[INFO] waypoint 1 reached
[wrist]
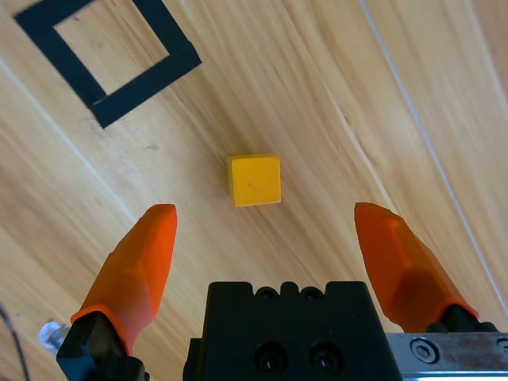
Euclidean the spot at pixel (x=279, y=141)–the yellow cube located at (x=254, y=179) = 5.9 centimetres
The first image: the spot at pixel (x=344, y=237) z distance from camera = 32.9 centimetres
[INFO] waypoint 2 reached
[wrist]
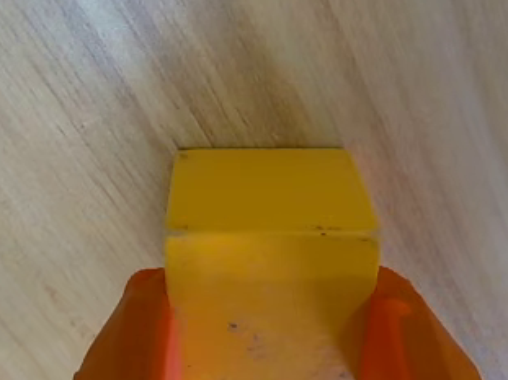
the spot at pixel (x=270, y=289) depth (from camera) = 12.3 centimetres
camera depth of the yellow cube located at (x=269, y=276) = 12.1 centimetres
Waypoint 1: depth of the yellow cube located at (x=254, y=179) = 25.6 centimetres
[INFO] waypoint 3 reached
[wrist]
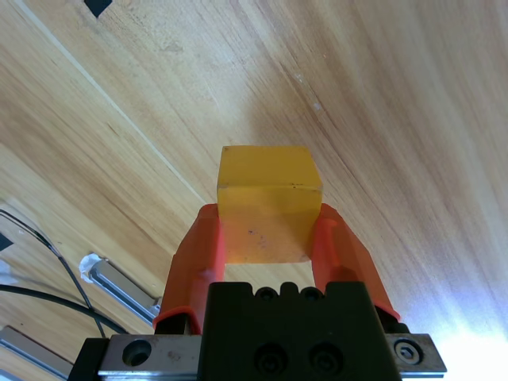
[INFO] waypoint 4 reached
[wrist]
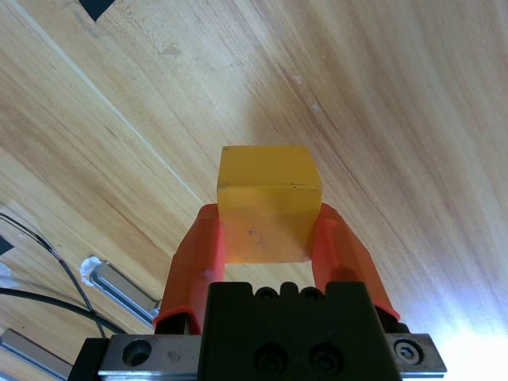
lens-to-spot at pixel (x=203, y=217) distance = 12.8 centimetres
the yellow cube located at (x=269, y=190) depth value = 12.0 centimetres
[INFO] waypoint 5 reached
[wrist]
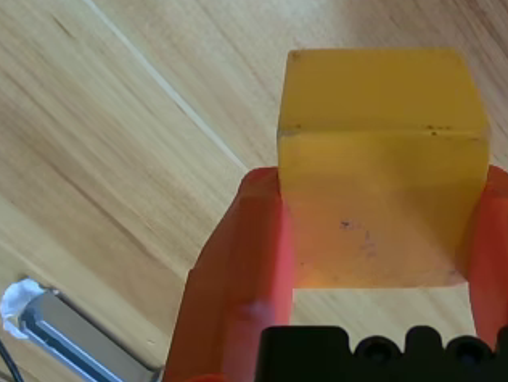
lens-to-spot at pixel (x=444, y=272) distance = 13.7 centimetres
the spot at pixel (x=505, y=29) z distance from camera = 17.3 centimetres
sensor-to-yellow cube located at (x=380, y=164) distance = 12.1 centimetres
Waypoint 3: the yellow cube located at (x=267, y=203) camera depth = 12.3 centimetres
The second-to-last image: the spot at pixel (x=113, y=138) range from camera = 20.1 centimetres
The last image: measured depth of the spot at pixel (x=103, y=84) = 21.8 centimetres
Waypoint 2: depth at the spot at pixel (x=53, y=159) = 14.9 centimetres
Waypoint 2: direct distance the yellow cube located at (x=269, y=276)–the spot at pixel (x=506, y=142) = 6.9 centimetres
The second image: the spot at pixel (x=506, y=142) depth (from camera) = 15.1 centimetres
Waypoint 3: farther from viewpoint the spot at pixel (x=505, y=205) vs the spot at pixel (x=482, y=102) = the spot at pixel (x=505, y=205)
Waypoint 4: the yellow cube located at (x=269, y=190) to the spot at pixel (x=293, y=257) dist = 3.8 centimetres
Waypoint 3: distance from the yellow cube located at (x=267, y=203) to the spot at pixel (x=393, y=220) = 13.1 centimetres
